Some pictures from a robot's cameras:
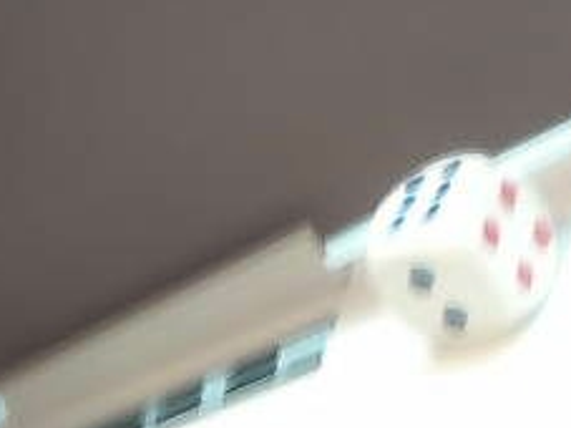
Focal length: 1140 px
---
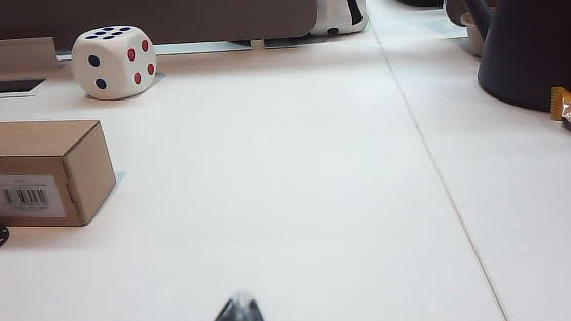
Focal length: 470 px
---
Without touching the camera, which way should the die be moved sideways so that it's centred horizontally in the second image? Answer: Right.
